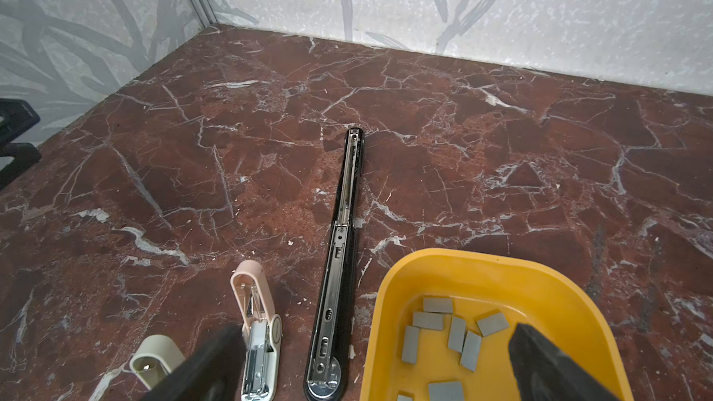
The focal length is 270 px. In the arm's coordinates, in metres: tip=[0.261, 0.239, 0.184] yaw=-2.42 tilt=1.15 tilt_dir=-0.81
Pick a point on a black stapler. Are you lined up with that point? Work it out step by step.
Black stapler: at (337, 273)
Going straight down, the gripper lands at: (389, 382)
Error right in the picture ≈ -0.046 m
Error up in the picture ≈ 0.081 m
Picture right, in the arm's axes = (cos(yaw), sin(yaw)) = (cos(-2.42), sin(-2.42)) = (-0.751, -0.661)
Picture up, in the arm's axes = (-sin(yaw), cos(yaw)) = (0.661, -0.751)
Move = error right × picture right + error up × picture up = -0.046 × (-0.751, -0.661) + 0.081 × (0.661, -0.751) = (0.088, -0.030) m
Goal = tip + move = (0.261, 0.239) + (0.088, -0.030) = (0.349, 0.209) m
Length of the move = √(0.088² + (-0.030)²) = 0.093 m
Lined up (within 0.02 m)? 0.093 ≥ 0.02, so no
